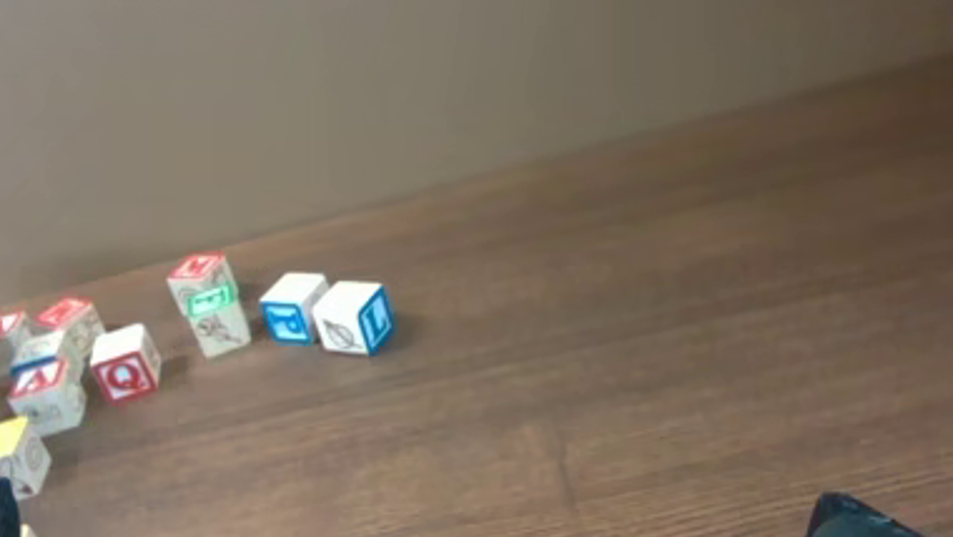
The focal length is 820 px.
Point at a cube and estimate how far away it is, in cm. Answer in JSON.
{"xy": [354, 314], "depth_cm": 44.5}
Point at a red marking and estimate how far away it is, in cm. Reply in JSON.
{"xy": [71, 307], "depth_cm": 53.3}
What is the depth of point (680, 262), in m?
0.462
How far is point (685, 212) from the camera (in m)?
0.509
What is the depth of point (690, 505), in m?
0.312
